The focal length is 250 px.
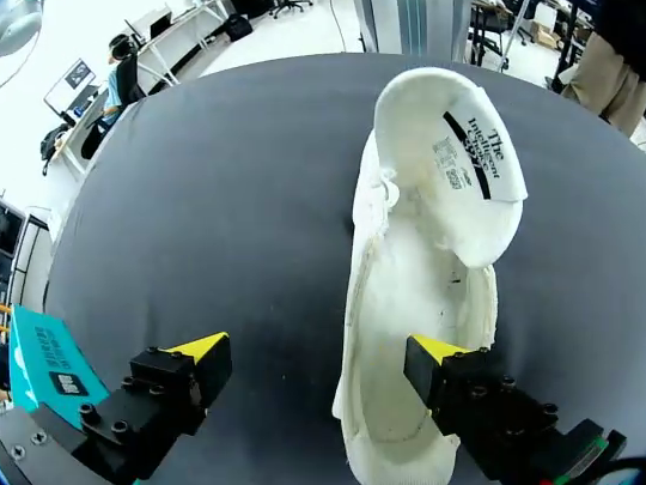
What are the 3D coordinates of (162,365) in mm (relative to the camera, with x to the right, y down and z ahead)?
(-51, 39, 62)

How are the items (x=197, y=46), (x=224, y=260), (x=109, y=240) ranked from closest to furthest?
(x=224, y=260)
(x=109, y=240)
(x=197, y=46)

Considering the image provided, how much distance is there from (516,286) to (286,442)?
24.5cm

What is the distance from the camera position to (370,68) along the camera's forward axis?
32.4 centimetres

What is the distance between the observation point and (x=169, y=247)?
276 mm

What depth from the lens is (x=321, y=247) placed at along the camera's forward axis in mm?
231

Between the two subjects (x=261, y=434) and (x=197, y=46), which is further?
(x=197, y=46)

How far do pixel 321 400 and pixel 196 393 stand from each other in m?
0.14

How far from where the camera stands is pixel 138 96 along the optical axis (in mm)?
1419

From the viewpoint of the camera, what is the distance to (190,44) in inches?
98.03

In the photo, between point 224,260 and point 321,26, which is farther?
point 321,26

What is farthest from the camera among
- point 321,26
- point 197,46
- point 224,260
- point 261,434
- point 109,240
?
point 197,46

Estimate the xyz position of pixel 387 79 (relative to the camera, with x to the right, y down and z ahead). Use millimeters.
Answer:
(94, -237, 305)

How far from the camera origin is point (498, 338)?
0.16 meters

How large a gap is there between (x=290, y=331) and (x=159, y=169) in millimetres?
345

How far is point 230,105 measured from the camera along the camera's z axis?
36.3 centimetres

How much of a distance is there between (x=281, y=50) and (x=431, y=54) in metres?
2.02

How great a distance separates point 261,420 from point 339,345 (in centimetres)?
10.2

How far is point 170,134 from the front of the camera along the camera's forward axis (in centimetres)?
38.3

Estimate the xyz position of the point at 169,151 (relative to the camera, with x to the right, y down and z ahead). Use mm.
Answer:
(-266, -158, 359)

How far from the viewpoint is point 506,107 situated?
0.814 ft

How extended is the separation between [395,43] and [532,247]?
25.80 inches

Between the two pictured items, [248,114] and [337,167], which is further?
[248,114]
